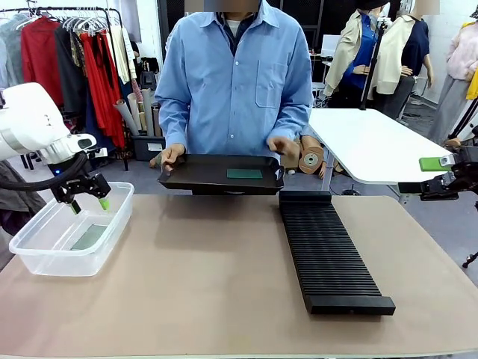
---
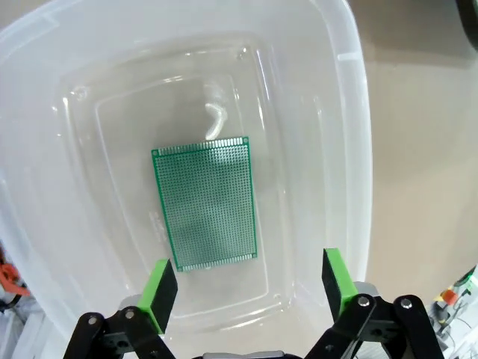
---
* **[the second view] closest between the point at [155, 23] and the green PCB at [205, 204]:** The point at [155, 23].
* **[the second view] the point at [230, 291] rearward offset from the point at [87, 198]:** 64 mm.
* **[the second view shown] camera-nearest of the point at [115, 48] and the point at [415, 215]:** The point at [115, 48].
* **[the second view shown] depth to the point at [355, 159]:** 143 mm.
